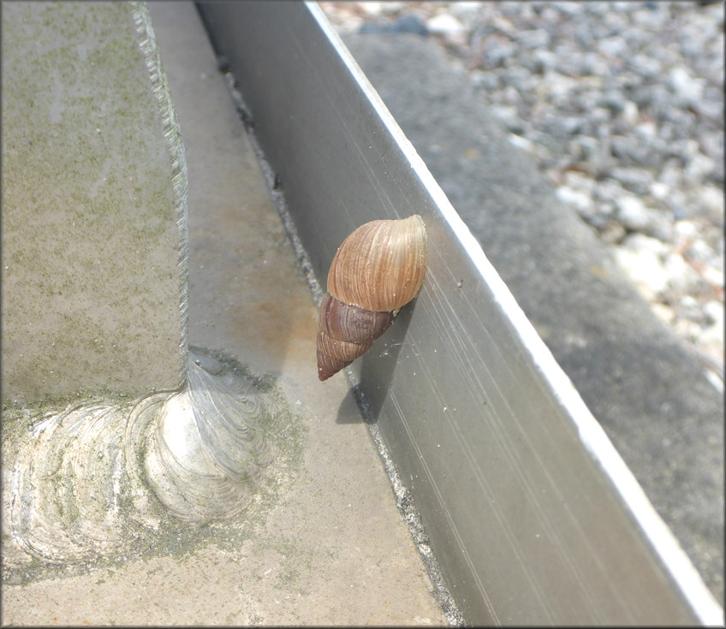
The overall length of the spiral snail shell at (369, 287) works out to 2.0 centimeters.
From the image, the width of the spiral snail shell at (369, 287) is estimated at 0.8 centimeters.
